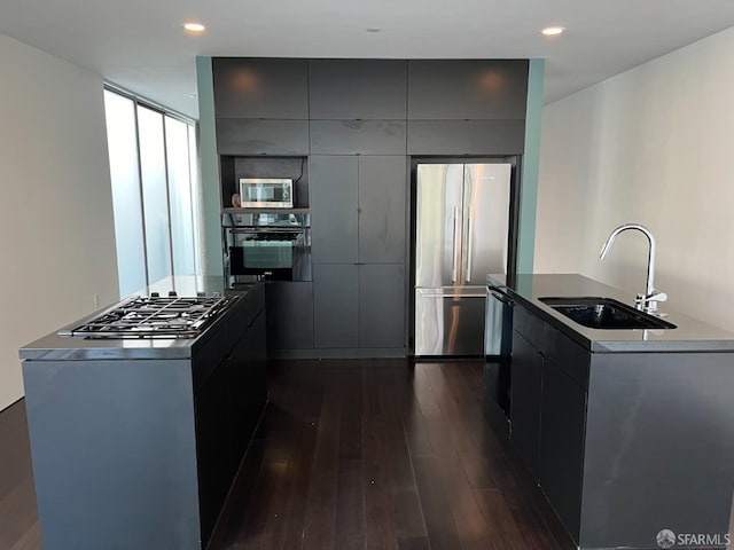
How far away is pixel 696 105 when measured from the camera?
3895 mm

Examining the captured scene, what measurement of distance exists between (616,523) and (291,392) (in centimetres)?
247

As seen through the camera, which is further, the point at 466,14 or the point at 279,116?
the point at 279,116

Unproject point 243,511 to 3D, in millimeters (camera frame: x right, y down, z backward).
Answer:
(-596, 1145, -2445)

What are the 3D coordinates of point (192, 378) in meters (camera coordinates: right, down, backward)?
(-0.68, 0.41, -1.98)

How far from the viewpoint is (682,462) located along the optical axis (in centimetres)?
205

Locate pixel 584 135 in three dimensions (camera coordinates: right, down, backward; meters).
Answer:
(2.52, -1.62, -5.88)

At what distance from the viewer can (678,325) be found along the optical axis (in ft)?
7.15

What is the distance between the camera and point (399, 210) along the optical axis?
4625 mm

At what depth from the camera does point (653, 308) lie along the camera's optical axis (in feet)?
7.92

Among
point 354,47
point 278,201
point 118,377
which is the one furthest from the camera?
point 278,201

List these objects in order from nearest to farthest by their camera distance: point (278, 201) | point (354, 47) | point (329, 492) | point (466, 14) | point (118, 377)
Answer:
point (118, 377) → point (329, 492) → point (466, 14) → point (354, 47) → point (278, 201)

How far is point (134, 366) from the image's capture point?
1947 mm

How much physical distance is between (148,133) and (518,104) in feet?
15.1

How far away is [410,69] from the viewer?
14.5ft

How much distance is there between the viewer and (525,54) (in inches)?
164

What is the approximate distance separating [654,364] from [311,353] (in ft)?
10.7

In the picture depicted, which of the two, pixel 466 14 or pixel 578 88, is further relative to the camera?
pixel 578 88

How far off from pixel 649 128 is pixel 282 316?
374 centimetres

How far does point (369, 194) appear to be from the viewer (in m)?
4.60

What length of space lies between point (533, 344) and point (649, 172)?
2.85 metres

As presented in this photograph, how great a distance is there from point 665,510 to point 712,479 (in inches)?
8.9

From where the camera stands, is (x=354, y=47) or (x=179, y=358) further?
(x=354, y=47)
